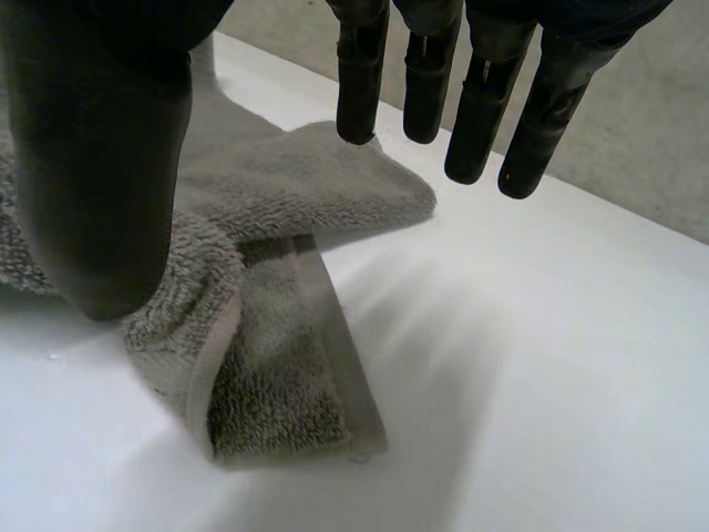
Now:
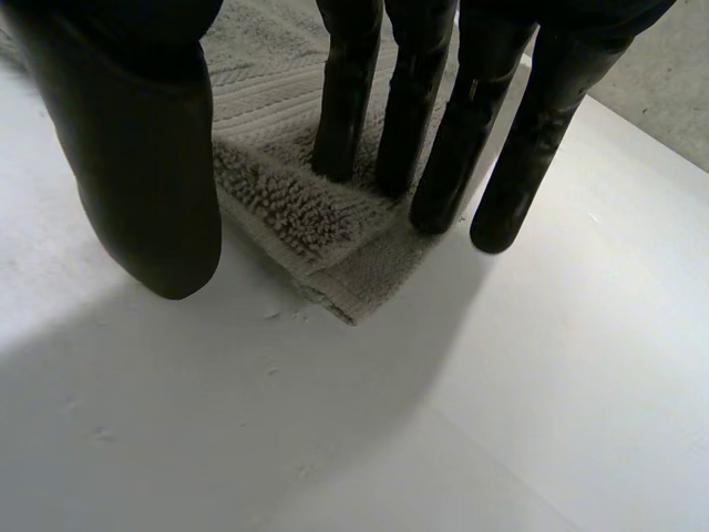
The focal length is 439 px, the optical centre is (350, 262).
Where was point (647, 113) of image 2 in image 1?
[661, 209]
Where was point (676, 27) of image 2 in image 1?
[668, 142]
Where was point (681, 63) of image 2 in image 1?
[681, 169]
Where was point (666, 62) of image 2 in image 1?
[667, 169]
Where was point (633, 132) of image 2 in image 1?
[652, 229]
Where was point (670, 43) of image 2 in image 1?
[667, 154]
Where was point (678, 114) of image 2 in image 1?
[689, 209]
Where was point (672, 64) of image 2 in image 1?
[673, 170]
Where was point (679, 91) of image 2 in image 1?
[685, 190]
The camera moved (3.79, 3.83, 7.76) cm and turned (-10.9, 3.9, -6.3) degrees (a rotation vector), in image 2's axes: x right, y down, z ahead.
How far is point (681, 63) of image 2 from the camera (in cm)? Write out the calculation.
In image 1: (681, 169)
Lens distortion: small
Corrected for the turn = (681, 169) rotated by (10.9, -3.9, 6.3) degrees = (664, 121)
Parallax in y = 121 - 63 = 58 px
Pixels from centre = 121 - 262 = -141 px
Depth = (focal length * move down - pixels from centre * move ahead) / parallax = (439 * 3.83 - (-141) * 7.76) / 58 = (1681.37 - (-1094.16)) / 58 = 2775.53 / 58 = 47.9 cm
